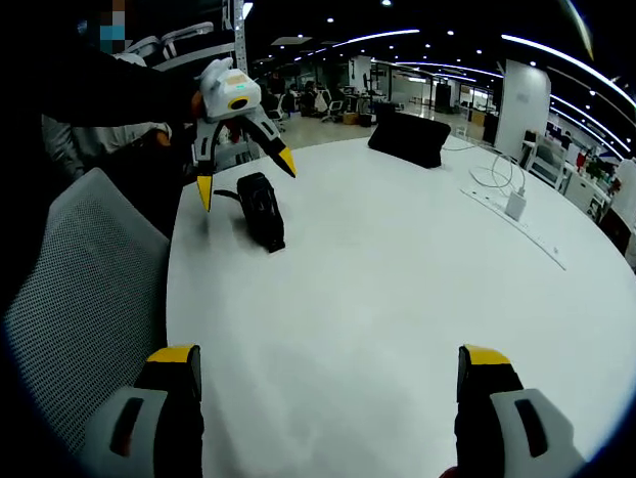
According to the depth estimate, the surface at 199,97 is 0.22 m from the camera.
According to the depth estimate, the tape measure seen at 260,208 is 0.27 m from the camera.
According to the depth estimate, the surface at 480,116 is 3.72 m from the camera.
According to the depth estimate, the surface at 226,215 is 0.37 m from the camera.
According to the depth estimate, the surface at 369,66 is 4.36 m from the camera.
